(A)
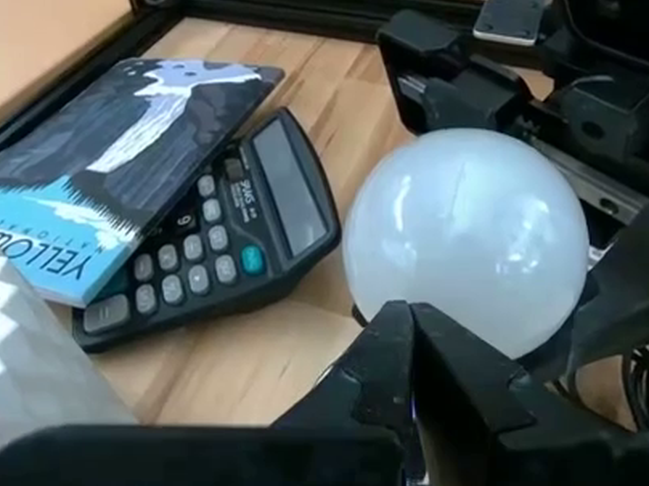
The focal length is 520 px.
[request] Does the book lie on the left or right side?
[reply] left
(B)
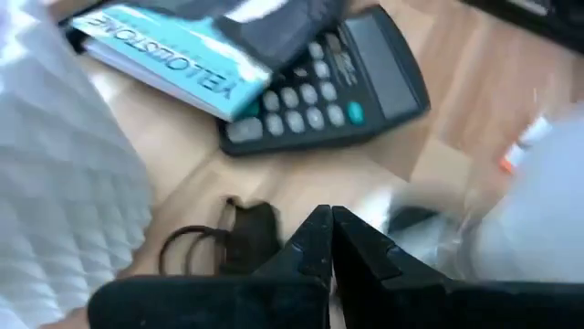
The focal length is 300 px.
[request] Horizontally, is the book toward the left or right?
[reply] left
